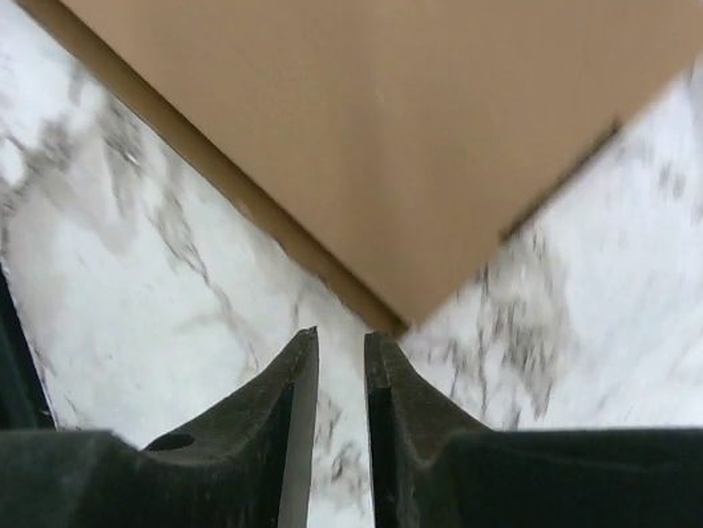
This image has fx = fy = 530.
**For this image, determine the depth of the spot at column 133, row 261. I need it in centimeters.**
Its depth is about 20.9 centimeters.

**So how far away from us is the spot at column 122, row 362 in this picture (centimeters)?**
Looks like 21.9 centimeters.

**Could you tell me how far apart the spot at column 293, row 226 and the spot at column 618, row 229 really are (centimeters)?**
Just about 12.3 centimeters.

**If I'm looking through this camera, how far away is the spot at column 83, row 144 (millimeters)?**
It's 200 millimeters away.

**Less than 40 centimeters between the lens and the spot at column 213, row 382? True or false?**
True.

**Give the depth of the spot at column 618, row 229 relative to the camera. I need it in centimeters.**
Approximately 19.6 centimeters.

